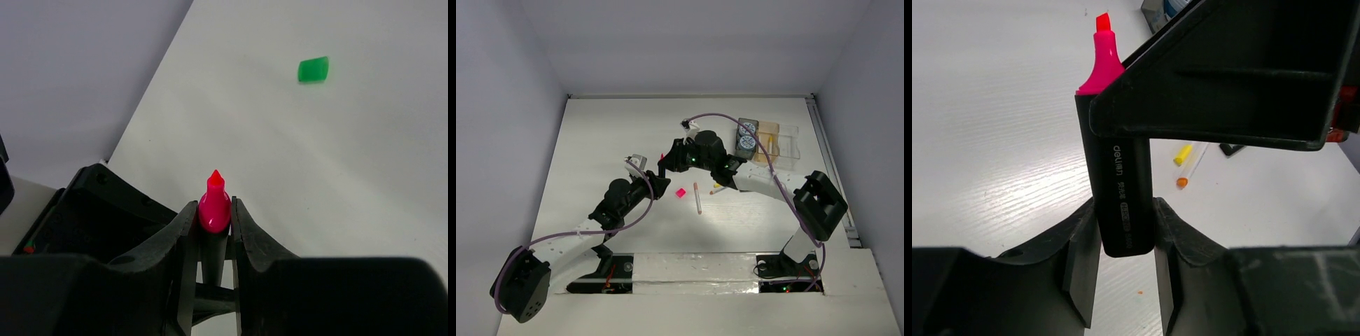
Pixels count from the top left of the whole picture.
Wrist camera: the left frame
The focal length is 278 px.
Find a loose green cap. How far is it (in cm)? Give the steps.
Position in the image: (313, 69)
Edges: (297, 72), (329, 68)
Apparent size = sqrt((329 - 297)^2 + (72 - 68)^2) = 32 px
True size: about 3.4 cm
Depth = focal length * true size / apparent size = 278 * 3.4 / 32 = 29.5 cm
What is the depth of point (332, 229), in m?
0.273
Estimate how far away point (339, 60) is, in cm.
30.0
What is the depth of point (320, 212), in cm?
28.4
